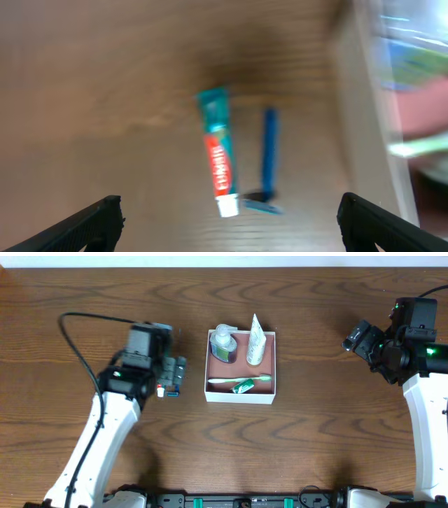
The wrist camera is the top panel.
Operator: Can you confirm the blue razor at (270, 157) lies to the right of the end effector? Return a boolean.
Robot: True
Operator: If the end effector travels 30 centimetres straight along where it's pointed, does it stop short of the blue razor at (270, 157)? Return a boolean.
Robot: False
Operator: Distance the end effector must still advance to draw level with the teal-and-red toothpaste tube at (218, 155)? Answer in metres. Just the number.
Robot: 0.137
